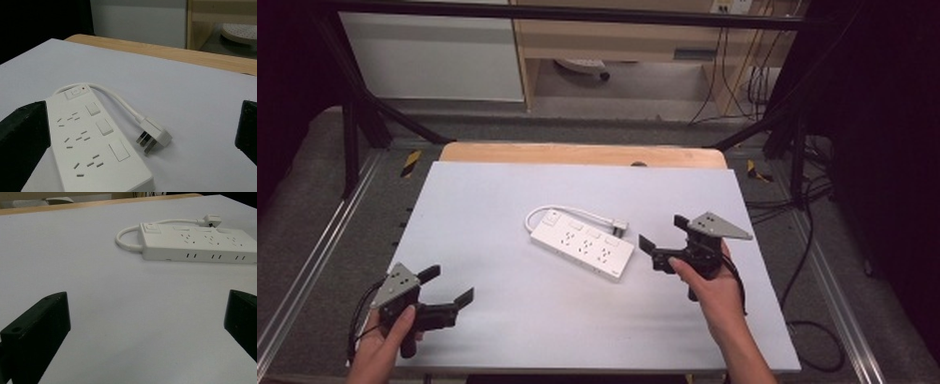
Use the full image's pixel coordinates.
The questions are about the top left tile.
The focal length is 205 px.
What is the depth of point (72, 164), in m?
0.226
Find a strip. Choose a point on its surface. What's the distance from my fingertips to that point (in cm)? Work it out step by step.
Where the fingertips would meet: pixel (139, 106), depth ≈ 11.2 cm
Strip: pixel (95, 146), depth ≈ 24.1 cm
Forward = object depth - fingertip depth = 24.1 - 11.2 = 12.9 cm
Right of the fingertips ≈ -4.2 cm
Down from the fingertips ≈ 5.5 cm
Straight-line distance = sqrt(forward^2 + right^2 + down^2) = sqrt(12.9^2 + (-4.2)^2 + 5.5^2) = 14.6 cm
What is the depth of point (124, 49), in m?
0.552
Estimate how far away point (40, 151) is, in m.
0.084
